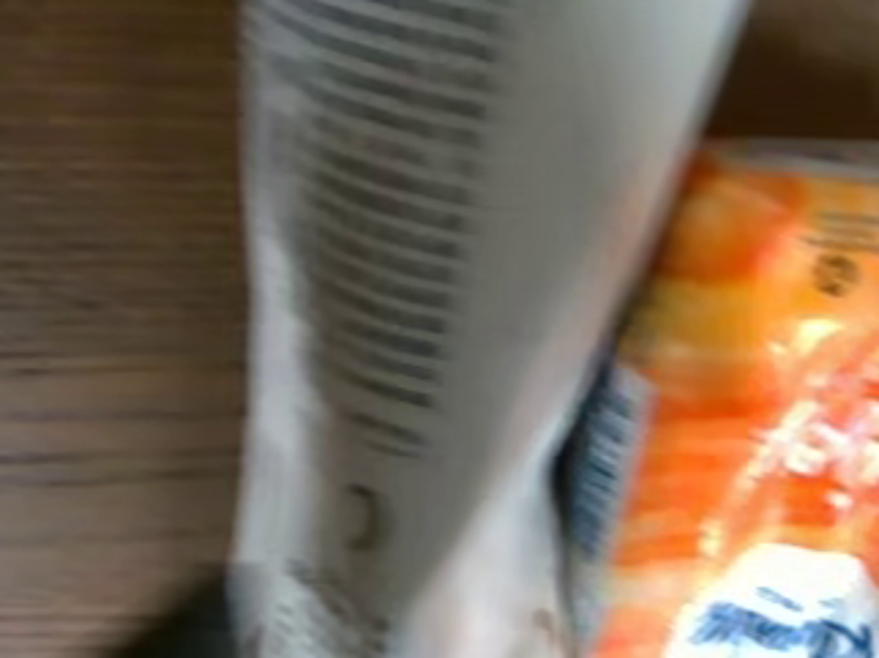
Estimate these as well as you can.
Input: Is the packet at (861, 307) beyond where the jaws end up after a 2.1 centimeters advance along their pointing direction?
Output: No.
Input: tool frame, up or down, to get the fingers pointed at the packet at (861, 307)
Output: up
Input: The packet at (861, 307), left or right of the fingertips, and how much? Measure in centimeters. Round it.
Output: right: 3
